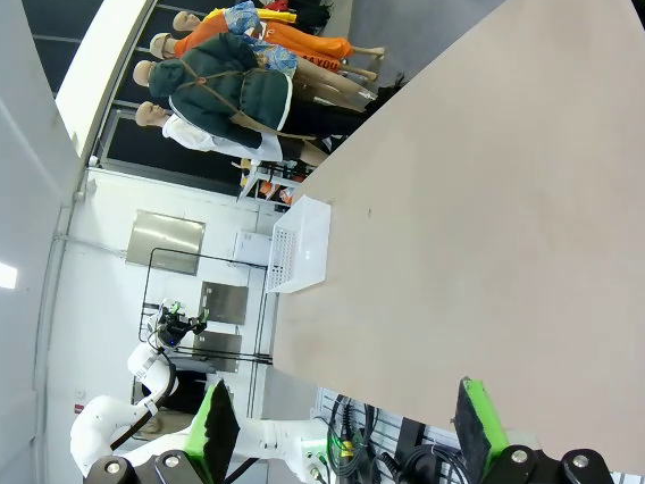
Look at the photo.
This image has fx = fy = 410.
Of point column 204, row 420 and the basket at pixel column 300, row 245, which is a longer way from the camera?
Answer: Probably the basket at pixel column 300, row 245.
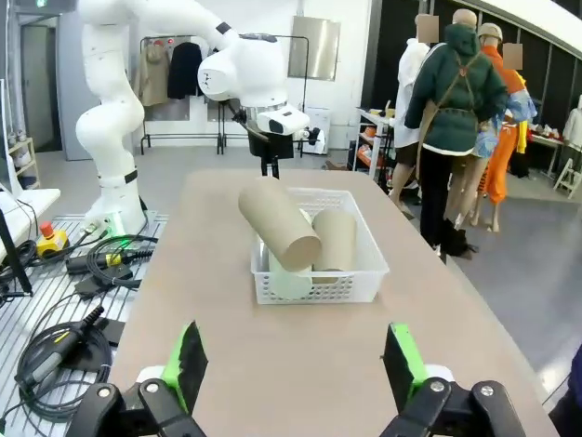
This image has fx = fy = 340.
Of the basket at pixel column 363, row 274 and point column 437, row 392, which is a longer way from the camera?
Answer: Probably the basket at pixel column 363, row 274.
